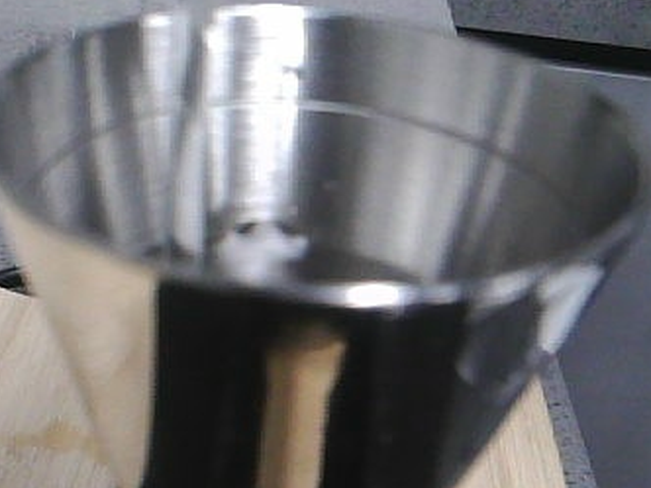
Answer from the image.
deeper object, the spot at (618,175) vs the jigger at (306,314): The spot at (618,175)
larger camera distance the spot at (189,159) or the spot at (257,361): The spot at (189,159)
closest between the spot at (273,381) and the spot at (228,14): The spot at (273,381)
